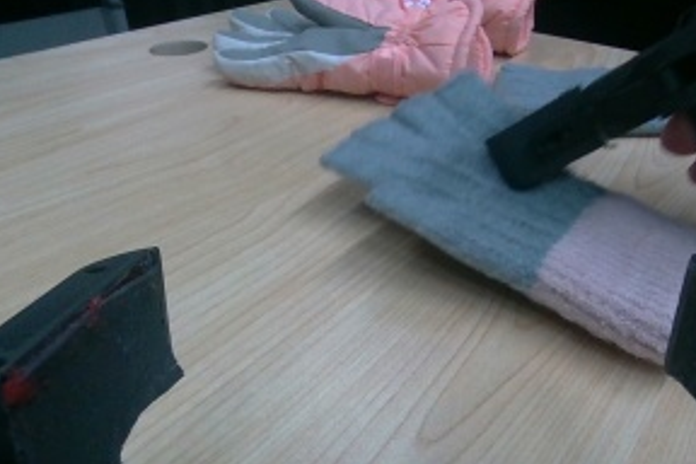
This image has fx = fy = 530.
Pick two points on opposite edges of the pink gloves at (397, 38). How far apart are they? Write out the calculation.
Real size ≈ 25.0 cm
Opposite edges: (216, 38), (528, 38)
Apparent size = 528 − 216 = 312 px
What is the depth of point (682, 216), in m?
0.241
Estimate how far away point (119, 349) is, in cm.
8.0
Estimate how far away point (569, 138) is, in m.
0.185
